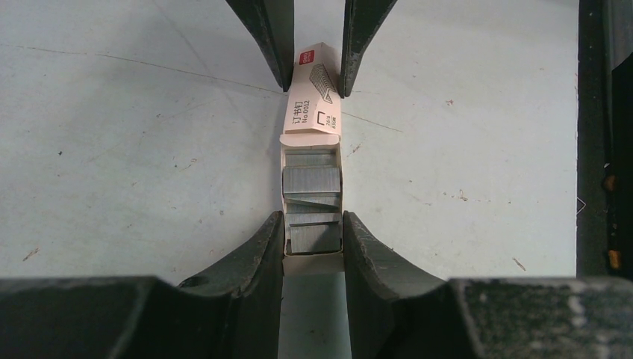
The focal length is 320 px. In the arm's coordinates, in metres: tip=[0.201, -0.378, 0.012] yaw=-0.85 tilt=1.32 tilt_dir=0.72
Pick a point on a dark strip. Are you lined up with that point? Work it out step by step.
Dark strip: at (596, 149)
Going straight down, the gripper lands at: (314, 218)
Offset right in the image ≈ 0.159 m
Offset up in the image ≈ 0.044 m
Image right, in the arm's axes = (cos(yaw), sin(yaw)) = (cos(-0.85), sin(-0.85)) = (0.660, -0.751)
Image up, in the arm's axes = (-sin(yaw), cos(yaw)) = (0.751, 0.660)
Move = offset right × image right + offset up × image up = 0.159 × (0.660, -0.751) + 0.044 × (0.751, 0.660) = (0.138, -0.090) m
New position = tip + move = (0.201, -0.378) + (0.138, -0.090) = (0.339, -0.468) m
Distance to move = √(0.138² + (-0.090)²) = 0.165 m
Lined up (within 0.02 m)? 0.165 ≥ 0.02, so no
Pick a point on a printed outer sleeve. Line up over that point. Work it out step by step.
Printed outer sleeve: at (314, 112)
Going straight down, the gripper lands at: (314, 218)
Offset right in the image ≈ 0.000 m
Offset up in the image ≈ 0.047 m
Image right, in the arm's axes = (cos(yaw), sin(yaw)) = (cos(-0.85), sin(-0.85)) = (0.660, -0.751)
Image up, in the arm's axes = (-sin(yaw), cos(yaw)) = (0.751, 0.660)
Move = offset right × image right + offset up × image up = 0.000 × (0.660, -0.751) + 0.047 × (0.751, 0.660) = (0.035, 0.031) m
New position = tip + move = (0.201, -0.378) + (0.035, 0.031) = (0.236, -0.347) m
Distance to move = √(0.035² + 0.031²) = 0.047 m
Lined up already (within 0.02 m)? 0.047 ≥ 0.02, so no
